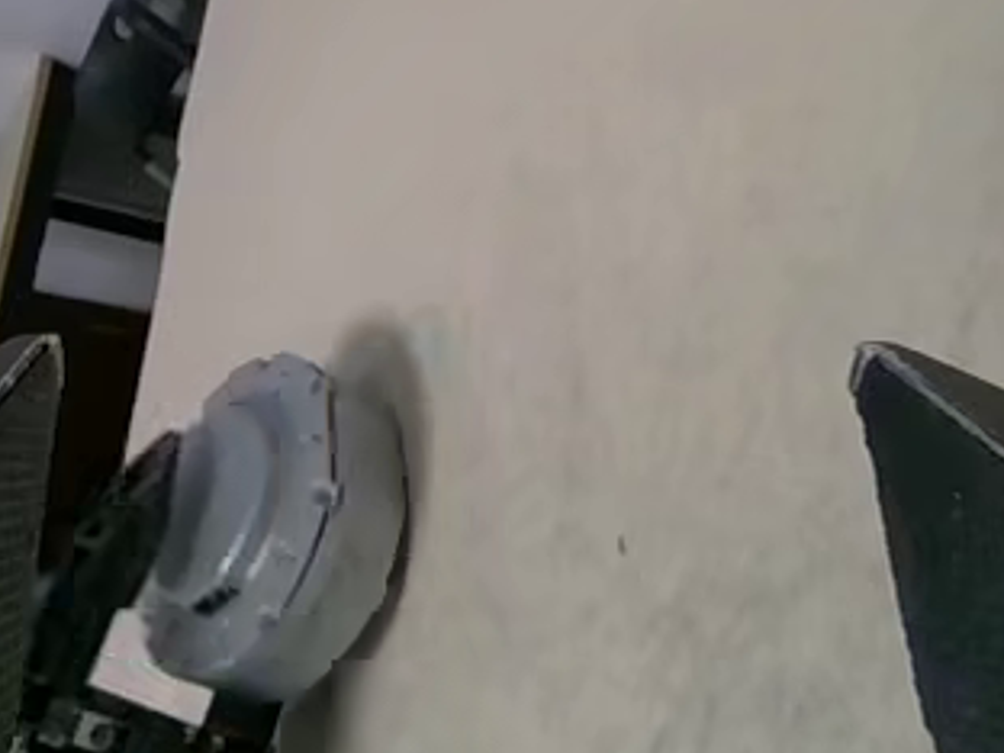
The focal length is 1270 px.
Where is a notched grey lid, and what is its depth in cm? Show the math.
Position in the image: (262, 516)
Edge pixels: (240, 689), (319, 367)
Apparent size = √((319 - 240)² + (689 - 367)²) = 332 px
Real size ≈ 8.1 cm
Depth = focal length · real size / apparent size = 1270 · 8.1 / 332 = 31.0 cm
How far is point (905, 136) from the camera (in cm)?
18.9
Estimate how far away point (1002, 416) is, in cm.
8.6
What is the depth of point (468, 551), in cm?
28.4
